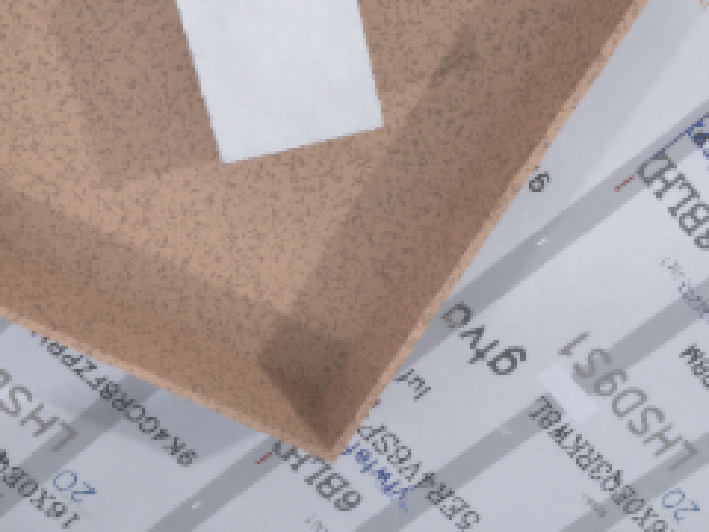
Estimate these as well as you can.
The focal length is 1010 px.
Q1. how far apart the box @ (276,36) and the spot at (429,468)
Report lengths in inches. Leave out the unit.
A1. 8.1

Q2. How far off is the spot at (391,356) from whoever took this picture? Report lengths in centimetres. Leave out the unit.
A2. 36.0

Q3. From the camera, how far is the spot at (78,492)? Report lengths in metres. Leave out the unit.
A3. 0.422

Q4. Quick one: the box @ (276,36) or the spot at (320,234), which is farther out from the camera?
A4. spot at (320,234)

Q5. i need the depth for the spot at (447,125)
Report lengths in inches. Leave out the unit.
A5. 14.2

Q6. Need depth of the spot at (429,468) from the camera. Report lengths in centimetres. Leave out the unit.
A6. 43.1

